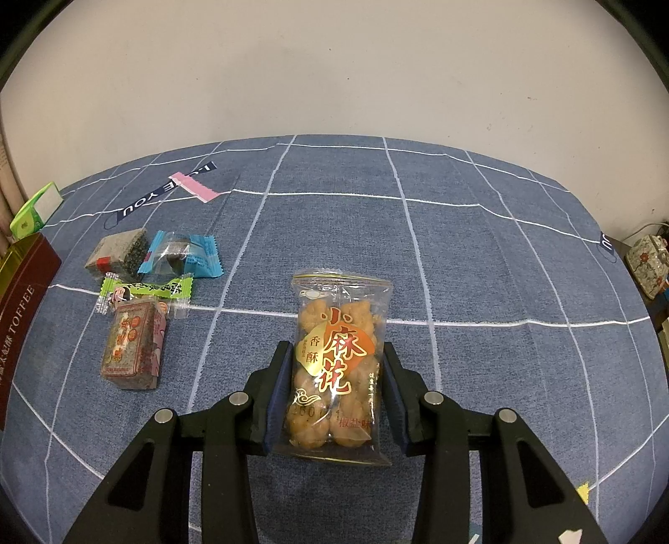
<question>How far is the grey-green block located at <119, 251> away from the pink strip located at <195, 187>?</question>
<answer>0.129 metres.</answer>
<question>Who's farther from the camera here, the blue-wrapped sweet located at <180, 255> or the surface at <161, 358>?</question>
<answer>The blue-wrapped sweet located at <180, 255>.</answer>
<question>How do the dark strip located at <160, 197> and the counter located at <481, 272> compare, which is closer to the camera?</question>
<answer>The counter.</answer>
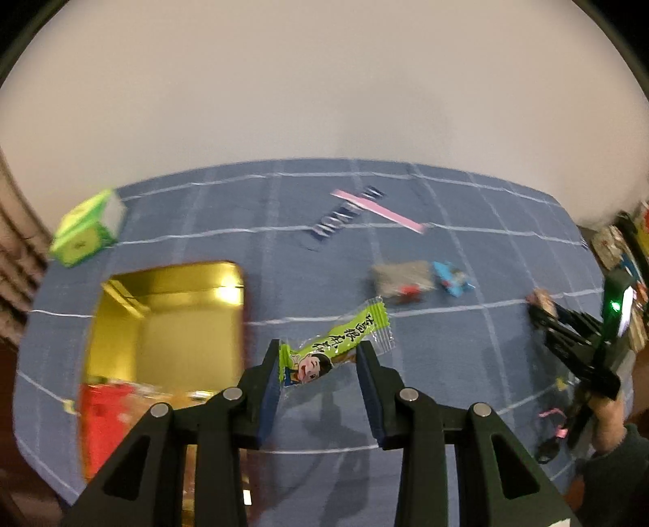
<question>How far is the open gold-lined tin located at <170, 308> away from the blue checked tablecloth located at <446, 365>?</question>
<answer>0.296 metres.</answer>
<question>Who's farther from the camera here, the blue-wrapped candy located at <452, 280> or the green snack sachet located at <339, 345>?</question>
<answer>The blue-wrapped candy.</answer>
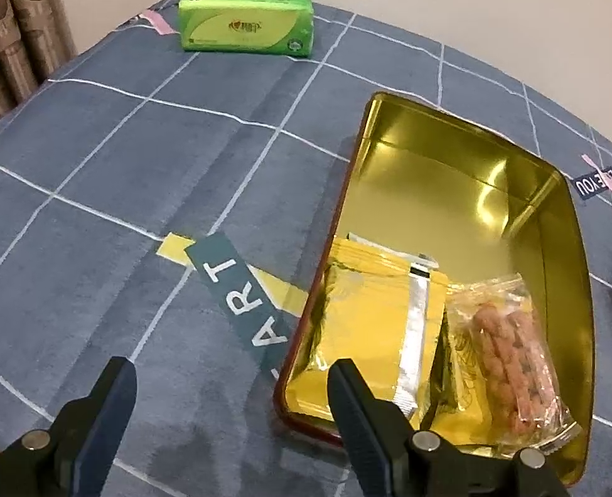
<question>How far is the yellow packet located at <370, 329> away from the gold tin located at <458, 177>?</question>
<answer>0.184 metres.</answer>
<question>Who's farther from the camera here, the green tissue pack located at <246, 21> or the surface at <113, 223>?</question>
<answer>The green tissue pack located at <246, 21>.</answer>
